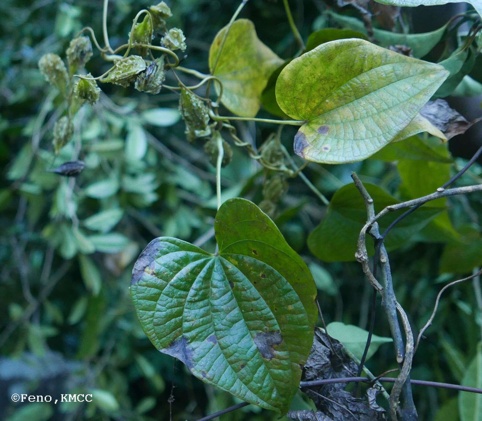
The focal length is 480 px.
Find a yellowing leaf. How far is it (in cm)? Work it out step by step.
Pixel: (354, 98)
Opposite edges: (286, 113), (447, 75)
Span in pixels = sqrt((447 - 286)^2 + (113 - 75)^2) = 165 px
True span: about 8.8 cm
Depth = focal length * true span / span in pixels = 480 * 8.8 / 165 = 25.6 cm
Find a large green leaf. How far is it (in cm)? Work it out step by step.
Pixel: (232, 306)
Opposite edges: (168, 237), (297, 389)
Span in pixels = sqrt((297 - 168)^2 + (389 - 237)^2) = 199 px
True span: about 10.7 cm
Depth = focal length * true span / span in pixels = 480 * 10.7 / 199 = 25.8 cm
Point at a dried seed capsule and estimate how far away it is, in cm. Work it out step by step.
Pixel: (126, 70)
Opposite edges: (102, 81), (143, 59)
Span in pixels = sqrt((143 - 102)^2 + (81 - 59)^2) = 47 px
True span: about 2.5 cm
Depth = focal length * true span / span in pixels = 480 * 2.5 / 47 = 25.5 cm
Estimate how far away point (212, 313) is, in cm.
26.3
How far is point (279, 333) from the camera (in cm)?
25.4
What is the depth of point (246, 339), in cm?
25.6
